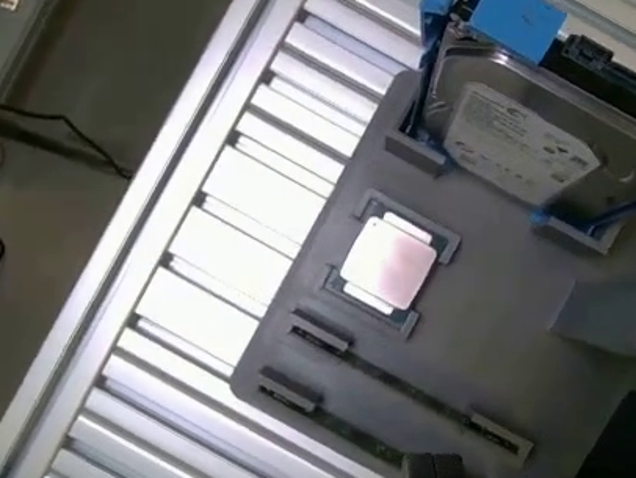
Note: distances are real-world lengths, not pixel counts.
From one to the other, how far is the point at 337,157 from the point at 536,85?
0.565 ft

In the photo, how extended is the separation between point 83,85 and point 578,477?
123.4cm

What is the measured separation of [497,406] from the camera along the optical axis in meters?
0.329

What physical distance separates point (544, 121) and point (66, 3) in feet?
4.276

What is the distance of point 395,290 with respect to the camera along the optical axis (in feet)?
1.073

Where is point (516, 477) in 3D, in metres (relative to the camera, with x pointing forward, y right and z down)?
(0.324, 0.110, 0.132)

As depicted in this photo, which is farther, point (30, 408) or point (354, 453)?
point (30, 408)

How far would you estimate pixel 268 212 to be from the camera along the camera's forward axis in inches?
14.19

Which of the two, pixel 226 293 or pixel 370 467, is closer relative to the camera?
pixel 370 467

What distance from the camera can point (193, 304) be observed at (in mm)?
362

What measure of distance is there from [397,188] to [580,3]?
0.153m

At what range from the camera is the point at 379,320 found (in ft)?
1.082

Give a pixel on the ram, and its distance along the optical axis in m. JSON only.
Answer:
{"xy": [409, 394], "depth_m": 0.335}

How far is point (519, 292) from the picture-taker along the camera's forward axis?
0.333m

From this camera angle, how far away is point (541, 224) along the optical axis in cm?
31.7

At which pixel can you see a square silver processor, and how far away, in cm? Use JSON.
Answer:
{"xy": [387, 265], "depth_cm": 32.8}

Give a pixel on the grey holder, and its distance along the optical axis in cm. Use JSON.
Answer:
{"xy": [513, 323], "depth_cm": 33.2}

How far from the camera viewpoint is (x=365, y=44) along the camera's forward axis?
36.5cm

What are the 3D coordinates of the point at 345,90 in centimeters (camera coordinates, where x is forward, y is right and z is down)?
(36.1, 1.7, -8.5)

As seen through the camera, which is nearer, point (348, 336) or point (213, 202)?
point (348, 336)
